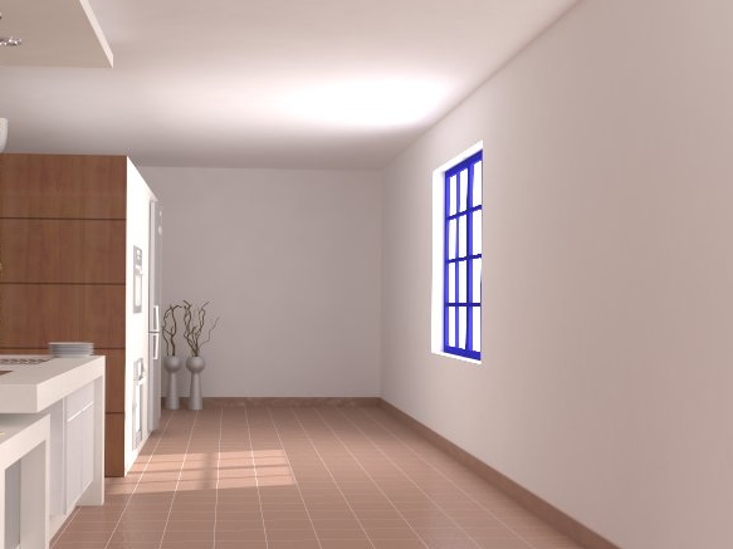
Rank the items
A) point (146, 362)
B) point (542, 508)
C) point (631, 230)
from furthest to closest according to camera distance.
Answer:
1. point (146, 362)
2. point (542, 508)
3. point (631, 230)

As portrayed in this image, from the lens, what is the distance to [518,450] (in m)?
6.19

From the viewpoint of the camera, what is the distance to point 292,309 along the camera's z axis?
11710mm

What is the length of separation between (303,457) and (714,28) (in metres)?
4.81

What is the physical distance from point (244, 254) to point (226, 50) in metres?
5.54

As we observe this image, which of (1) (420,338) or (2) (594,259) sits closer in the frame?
(2) (594,259)

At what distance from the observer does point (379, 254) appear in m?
11.8

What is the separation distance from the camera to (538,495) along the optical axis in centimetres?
578

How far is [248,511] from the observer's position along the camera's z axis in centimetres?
575

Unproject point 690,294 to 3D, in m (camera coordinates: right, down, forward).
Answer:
(1.13, 0.07, 3.94)

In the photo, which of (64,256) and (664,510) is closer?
(664,510)

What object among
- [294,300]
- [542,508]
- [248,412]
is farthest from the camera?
[294,300]

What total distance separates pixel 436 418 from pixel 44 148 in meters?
4.50

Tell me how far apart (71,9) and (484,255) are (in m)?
3.20

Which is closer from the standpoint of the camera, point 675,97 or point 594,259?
point 675,97

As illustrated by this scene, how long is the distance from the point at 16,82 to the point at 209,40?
180cm

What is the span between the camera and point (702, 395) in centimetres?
384

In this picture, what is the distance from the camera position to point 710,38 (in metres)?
3.82

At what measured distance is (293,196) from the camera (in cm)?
1174

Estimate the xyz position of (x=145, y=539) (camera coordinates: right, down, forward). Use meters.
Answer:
(-1.01, 1.22, 5.04)

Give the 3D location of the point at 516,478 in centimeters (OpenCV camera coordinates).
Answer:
(84, 114, 624)

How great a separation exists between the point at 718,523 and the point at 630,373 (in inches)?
36.5

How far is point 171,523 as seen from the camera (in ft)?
17.8
